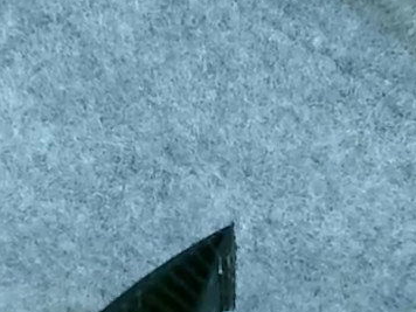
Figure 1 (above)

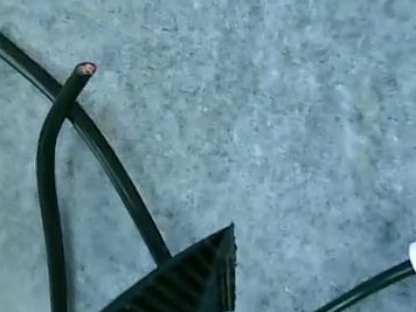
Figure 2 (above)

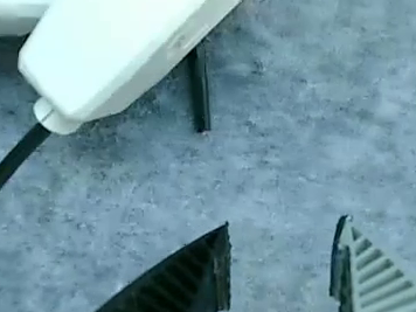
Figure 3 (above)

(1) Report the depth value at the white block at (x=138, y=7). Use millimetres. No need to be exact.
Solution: 99
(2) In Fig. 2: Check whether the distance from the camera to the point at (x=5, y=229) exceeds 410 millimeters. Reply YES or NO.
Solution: NO
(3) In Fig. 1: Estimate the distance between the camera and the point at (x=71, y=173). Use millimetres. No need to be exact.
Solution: 151
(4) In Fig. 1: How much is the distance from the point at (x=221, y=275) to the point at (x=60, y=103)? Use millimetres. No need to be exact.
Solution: 68
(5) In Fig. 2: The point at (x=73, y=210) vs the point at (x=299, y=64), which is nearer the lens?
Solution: point at (x=299, y=64)
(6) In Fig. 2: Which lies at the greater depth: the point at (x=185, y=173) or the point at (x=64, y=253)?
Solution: point at (x=64, y=253)
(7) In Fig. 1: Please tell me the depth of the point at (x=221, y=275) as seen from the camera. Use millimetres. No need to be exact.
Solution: 116
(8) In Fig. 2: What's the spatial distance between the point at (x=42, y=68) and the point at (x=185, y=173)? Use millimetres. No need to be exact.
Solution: 50
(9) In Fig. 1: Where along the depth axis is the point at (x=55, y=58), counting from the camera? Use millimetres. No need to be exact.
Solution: 149
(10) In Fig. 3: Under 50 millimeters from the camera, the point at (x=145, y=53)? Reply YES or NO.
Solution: NO
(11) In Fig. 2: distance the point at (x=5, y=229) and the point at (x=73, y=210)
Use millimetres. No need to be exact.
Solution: 27
